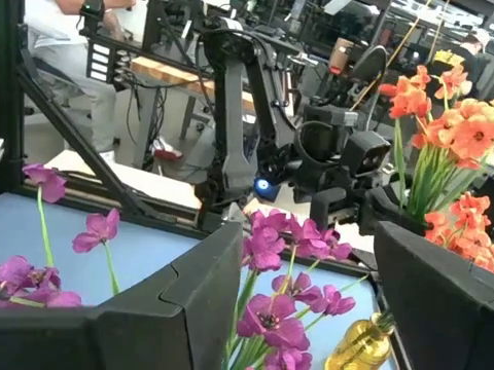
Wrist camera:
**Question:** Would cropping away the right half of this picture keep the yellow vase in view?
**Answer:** no

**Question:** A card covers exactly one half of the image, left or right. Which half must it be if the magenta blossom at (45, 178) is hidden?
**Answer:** left

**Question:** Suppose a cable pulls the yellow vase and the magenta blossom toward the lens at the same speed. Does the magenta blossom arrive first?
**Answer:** yes

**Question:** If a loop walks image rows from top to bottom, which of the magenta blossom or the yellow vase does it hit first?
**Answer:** the magenta blossom

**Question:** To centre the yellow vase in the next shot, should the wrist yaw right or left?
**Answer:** right

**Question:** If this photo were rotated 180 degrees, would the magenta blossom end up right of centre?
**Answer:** yes

